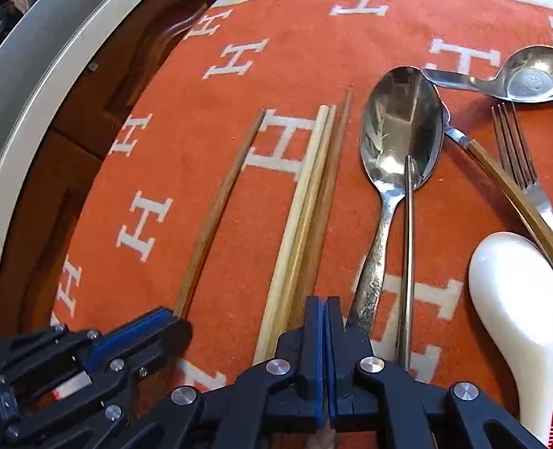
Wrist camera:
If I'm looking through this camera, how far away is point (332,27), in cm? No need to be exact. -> I'd estimate 19 cm.
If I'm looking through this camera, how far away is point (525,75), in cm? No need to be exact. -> Its depth is about 11 cm.
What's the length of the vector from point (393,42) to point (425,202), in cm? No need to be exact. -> Looks like 12 cm.
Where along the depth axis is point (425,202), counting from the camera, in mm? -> It's roughly 121 mm from the lens.
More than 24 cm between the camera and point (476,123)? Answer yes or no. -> no
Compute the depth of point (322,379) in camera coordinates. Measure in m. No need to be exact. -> 0.07 m or so.
